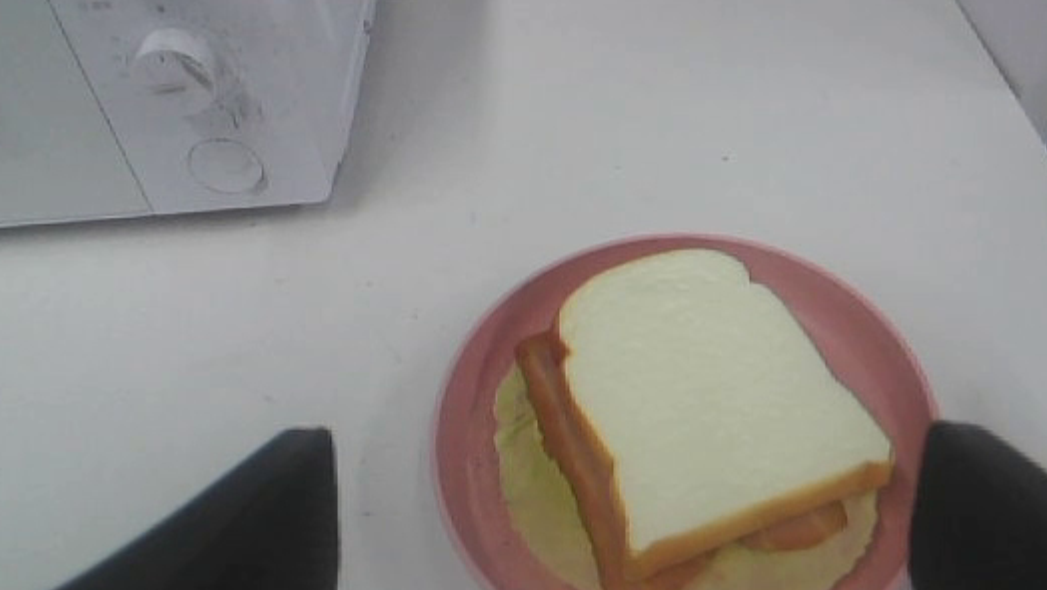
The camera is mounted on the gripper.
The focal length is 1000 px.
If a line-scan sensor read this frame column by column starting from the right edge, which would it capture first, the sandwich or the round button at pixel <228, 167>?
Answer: the sandwich
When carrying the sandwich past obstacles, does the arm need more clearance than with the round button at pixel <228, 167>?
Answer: yes
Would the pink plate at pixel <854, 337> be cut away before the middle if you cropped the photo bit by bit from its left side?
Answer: no
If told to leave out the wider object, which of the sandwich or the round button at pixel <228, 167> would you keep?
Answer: the round button
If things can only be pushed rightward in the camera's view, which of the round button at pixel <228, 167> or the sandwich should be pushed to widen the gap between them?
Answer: the sandwich
